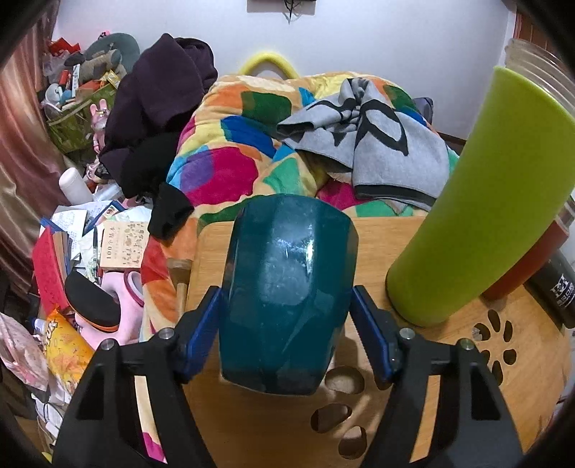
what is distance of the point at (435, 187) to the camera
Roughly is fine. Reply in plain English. Seen from the camera, the point at (435, 187) lies at a depth of 0.31 meters.
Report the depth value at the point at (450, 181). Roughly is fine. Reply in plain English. The z-distance from the camera to the point at (450, 181) is 0.09 meters.
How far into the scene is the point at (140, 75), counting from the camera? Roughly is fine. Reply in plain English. Measured from the camera, the point at (140, 75) is 0.43 meters away.
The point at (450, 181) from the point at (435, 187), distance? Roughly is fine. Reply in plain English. The actual distance between the point at (450, 181) and the point at (435, 187) is close to 0.28 meters.
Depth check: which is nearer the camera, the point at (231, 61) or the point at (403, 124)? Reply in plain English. When the point at (231, 61) and the point at (403, 124) are compared by distance to the camera, the closer is the point at (403, 124).
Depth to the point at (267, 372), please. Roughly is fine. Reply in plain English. The estimated depth of the point at (267, 372) from the camera is 0.08 meters.
